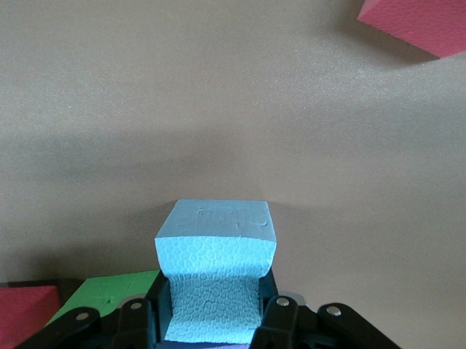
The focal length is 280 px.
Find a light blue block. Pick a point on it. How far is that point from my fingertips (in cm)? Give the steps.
Where the fingertips would meet: pixel (216, 278), depth ≈ 16.4 cm
Light blue block: pixel (216, 272), depth ≈ 13.3 cm
Forward = object depth - fingertip depth = 13.3 - 16.4 = -3.1 cm
Right of the fingertips ≈ 0.2 cm
Down from the fingertips ≈ -1.4 cm
Straight-line distance = sqrt(forward^2 + right^2 + down^2) = sqrt((-3.1)^2 + 0.2^2 + (-1.4)^2) = 3.4 cm
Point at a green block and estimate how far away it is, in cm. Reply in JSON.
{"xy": [109, 291], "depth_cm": 18.3}
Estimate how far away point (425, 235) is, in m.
0.20
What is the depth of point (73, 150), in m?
0.18
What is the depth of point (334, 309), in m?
0.11
